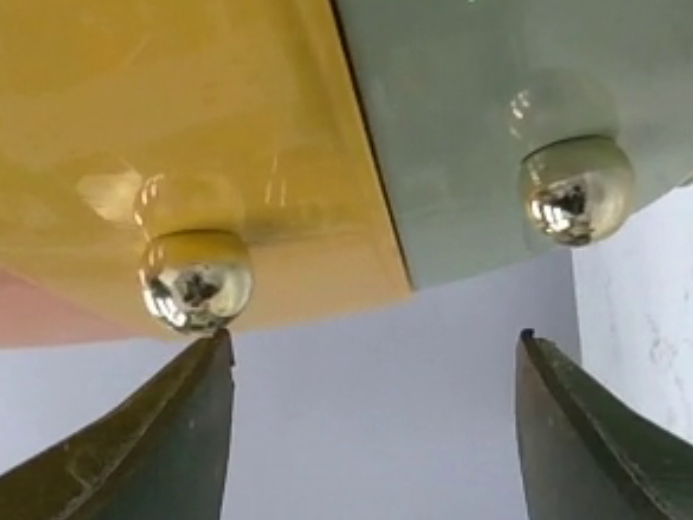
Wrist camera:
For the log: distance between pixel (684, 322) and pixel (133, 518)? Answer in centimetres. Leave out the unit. 28.7
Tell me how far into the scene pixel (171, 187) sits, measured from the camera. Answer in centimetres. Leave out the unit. 16.2
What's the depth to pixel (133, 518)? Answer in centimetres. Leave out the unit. 9.0
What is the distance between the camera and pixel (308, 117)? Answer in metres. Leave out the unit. 0.143
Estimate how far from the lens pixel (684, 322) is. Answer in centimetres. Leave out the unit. 33.7
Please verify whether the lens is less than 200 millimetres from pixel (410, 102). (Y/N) Y.
